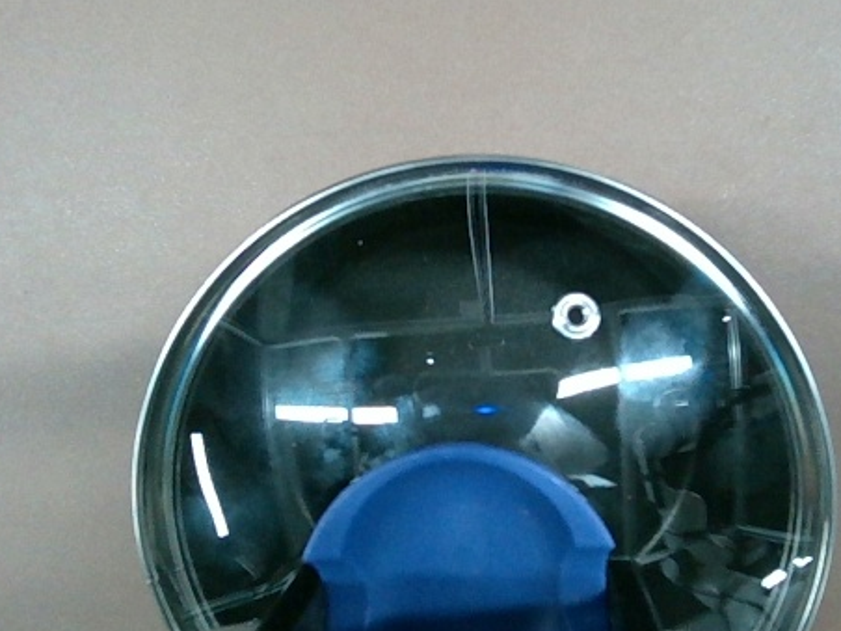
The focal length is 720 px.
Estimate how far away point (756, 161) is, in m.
0.250
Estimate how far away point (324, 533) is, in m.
0.132
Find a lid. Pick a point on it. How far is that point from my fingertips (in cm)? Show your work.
Where the fingertips would meet: pixel (472, 619), depth ≈ 16.4 cm
Lid: pixel (514, 306), depth ≈ 17.8 cm
Ahead = object depth − fingertip depth = 17.8 − 16.4 = 1.4 cm
Right of the fingertips ≈ 1.0 cm
Down from the fingertips ≈ -7.2 cm
Total distance = √(ahead² + right² + down²) = √(1.4² + 1.0² + (-7.2)²) = 7.4 cm
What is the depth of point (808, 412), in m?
0.170
